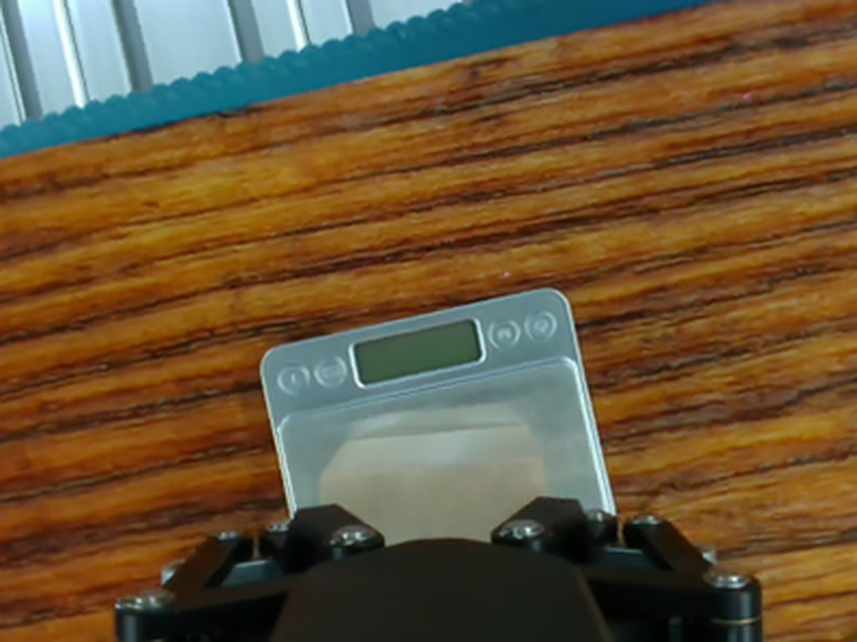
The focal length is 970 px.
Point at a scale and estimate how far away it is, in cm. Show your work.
Pixel: (428, 406)
Edges: (282, 464), (586, 398)
Span in the image = sqrt((586 - 282)^2 + (464 - 398)^2) = 311 px
Real span: about 10.3 cm
Distance from the camera = focal length * real span / span in the image = 970 * 10.3 / 311 = 32.1 cm
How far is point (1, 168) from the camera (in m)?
0.338
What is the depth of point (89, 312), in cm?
33.6
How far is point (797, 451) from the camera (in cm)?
33.0
